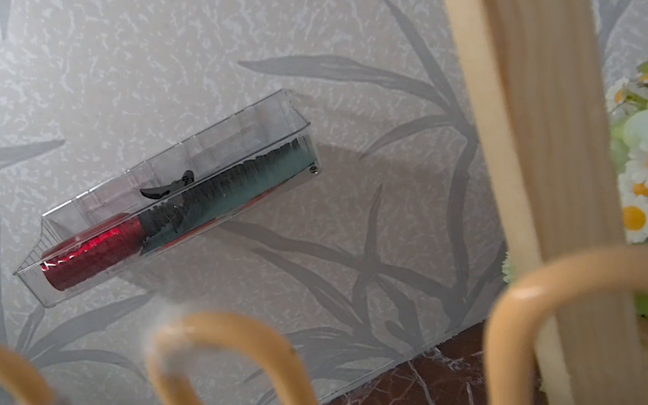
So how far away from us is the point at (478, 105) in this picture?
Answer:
It's 10.3 cm away.
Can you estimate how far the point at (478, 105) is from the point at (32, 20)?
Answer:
About 52.7 cm, straight-line.
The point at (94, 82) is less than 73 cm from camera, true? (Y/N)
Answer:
Y
